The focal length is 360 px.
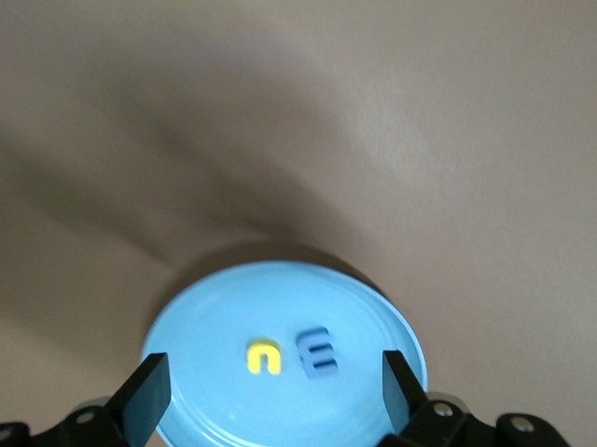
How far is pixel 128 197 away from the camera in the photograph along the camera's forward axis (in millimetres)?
231

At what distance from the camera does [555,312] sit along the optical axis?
9.86 inches

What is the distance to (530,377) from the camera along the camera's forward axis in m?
0.267

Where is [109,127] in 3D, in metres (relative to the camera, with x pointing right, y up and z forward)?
(-0.116, 0.060, 0.218)

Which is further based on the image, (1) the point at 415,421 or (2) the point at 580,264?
(2) the point at 580,264

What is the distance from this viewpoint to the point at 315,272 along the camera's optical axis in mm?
226

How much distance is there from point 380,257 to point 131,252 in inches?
6.55

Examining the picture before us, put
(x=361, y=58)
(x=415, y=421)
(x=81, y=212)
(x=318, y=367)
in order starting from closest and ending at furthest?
(x=415, y=421) → (x=361, y=58) → (x=81, y=212) → (x=318, y=367)

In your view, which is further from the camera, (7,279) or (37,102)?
(7,279)

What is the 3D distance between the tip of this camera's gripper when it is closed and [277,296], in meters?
0.079

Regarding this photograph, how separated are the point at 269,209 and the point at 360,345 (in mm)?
115

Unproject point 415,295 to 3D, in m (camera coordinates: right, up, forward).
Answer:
(0.079, -0.049, 0.248)

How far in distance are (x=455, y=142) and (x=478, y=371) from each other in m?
0.170

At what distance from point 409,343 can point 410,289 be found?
0.117 ft

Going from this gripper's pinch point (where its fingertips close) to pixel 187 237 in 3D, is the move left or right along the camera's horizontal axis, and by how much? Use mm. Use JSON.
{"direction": "left", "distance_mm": 64}

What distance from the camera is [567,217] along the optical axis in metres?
0.230

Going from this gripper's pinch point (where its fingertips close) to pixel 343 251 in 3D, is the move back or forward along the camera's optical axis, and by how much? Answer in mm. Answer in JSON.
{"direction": "forward", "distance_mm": 75}

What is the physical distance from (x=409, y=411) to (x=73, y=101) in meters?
0.239

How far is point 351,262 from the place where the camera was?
24.1 centimetres

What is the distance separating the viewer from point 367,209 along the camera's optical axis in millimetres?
231

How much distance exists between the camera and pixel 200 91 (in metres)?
0.212

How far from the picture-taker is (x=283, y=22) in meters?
0.200

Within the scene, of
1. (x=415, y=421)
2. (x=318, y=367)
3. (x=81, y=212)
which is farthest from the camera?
(x=318, y=367)

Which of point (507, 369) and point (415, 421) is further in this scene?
point (507, 369)

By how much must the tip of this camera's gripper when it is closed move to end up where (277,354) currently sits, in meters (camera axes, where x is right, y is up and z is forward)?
(-0.005, -0.031, 0.089)

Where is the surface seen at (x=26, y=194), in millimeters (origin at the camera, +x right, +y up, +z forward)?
(-177, 20, 231)

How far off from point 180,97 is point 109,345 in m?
0.186
